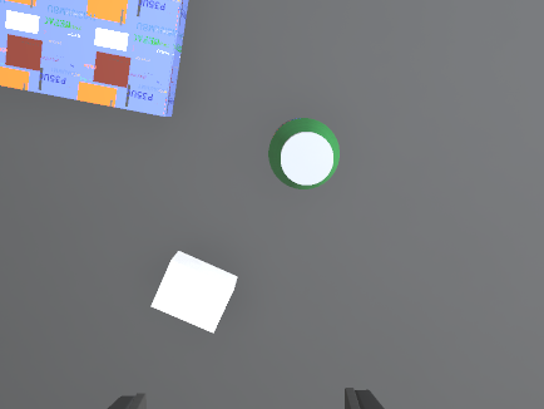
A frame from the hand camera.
**Please identify which of the bottle at x=303, y=153 and point x=24, y=242 is nearest the camera.**
The bottle at x=303, y=153.

**how far apart point x=376, y=226 and the bottle at x=303, y=153
(Unit: inches)**
6.0in.

**camera to point x=376, y=226 distance pls
(Unit: inches)**
15.5in.

**Estimate how far from the lens the block at x=194, y=291 is. (Unit: inches)**
14.9in.

**What's the depth of point x=24, y=58 in this frame? (Unit: inches)**
14.0in.

**For this image, determine the depth of point x=453, y=285. (Unit: inches)**
15.8in.

**distance the block at x=194, y=291 and point x=233, y=122
(Unit: inches)**
5.5in.

